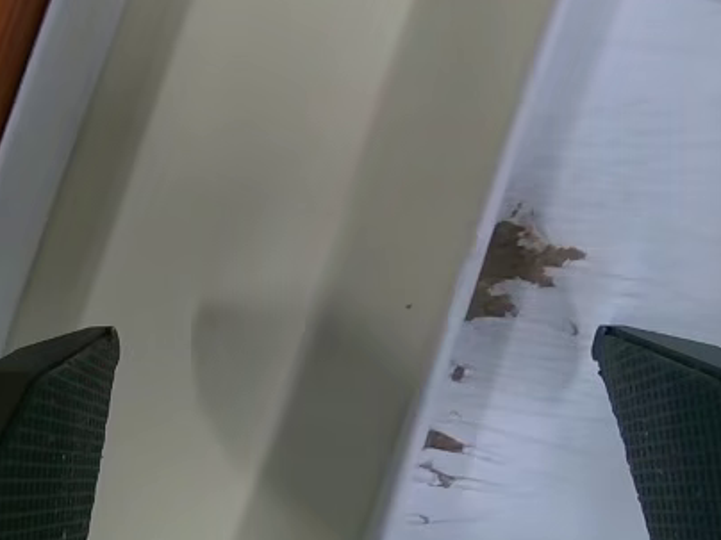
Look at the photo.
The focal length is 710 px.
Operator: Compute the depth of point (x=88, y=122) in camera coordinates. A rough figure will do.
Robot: 0.12 meters.
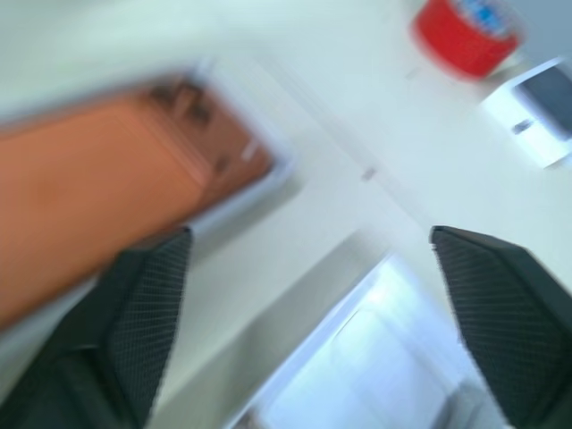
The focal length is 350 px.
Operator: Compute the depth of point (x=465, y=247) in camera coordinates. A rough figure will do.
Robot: 0.09 meters.
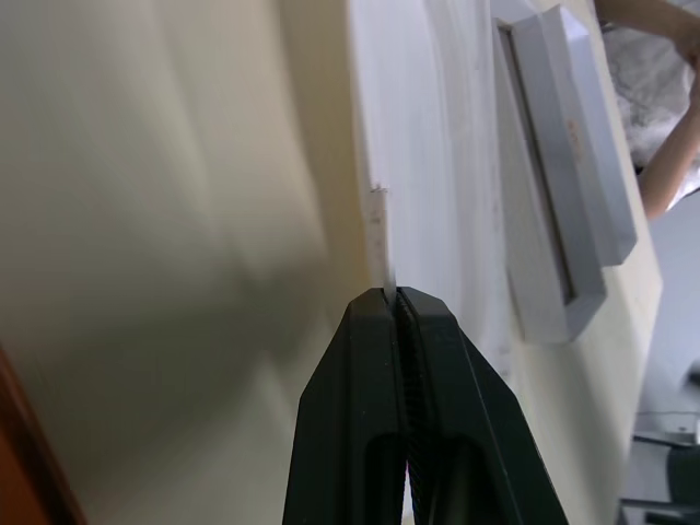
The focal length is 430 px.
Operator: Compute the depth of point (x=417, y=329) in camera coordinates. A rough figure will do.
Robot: 0.07 meters.
